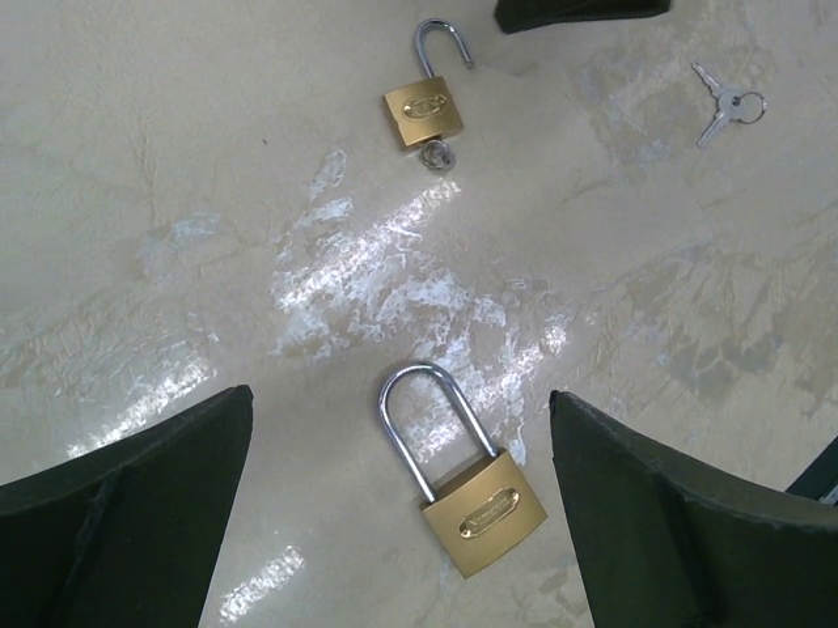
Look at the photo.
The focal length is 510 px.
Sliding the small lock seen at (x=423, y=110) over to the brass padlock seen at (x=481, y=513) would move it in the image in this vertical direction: down.
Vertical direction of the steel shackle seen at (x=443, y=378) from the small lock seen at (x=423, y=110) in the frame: down
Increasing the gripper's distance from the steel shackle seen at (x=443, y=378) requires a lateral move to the left.
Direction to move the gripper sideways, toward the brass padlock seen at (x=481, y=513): right.
